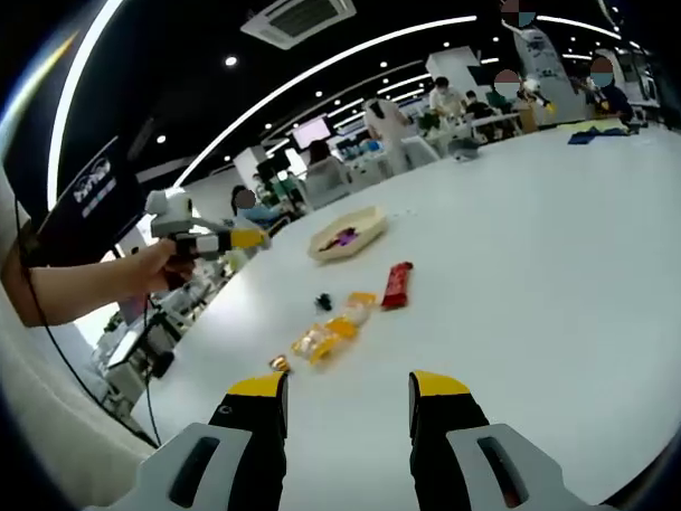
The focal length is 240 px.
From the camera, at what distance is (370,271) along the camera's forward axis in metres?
0.40

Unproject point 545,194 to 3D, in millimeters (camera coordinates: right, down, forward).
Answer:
(380, -120, 307)

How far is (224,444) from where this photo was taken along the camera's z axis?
1.85 inches

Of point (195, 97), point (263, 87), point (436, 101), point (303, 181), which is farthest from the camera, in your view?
point (263, 87)

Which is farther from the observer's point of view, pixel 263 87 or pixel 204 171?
pixel 204 171

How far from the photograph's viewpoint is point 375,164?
2617 millimetres

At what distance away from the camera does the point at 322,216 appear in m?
1.02

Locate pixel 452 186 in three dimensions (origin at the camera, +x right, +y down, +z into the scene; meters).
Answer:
(0.304, -0.193, 0.578)

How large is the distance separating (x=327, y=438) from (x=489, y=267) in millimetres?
261

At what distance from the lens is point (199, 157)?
4.08 meters

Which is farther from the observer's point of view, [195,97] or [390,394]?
[195,97]

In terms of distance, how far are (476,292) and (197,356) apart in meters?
0.55

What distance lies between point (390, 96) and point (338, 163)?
14.885ft

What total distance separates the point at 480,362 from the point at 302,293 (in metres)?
0.35

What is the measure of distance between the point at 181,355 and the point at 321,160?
212.4 centimetres

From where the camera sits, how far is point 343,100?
16.838ft

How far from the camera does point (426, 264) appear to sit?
0.33 meters

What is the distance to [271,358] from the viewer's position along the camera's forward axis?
311mm

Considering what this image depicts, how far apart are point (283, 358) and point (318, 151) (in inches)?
90.66

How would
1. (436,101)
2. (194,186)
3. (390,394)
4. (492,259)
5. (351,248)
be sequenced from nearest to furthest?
(390,394) → (492,259) → (351,248) → (436,101) → (194,186)

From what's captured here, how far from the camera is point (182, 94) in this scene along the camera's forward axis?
2213 millimetres

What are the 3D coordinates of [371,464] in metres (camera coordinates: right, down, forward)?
(0.022, 0.158, 0.125)

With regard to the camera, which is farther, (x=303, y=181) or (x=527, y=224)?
(x=303, y=181)
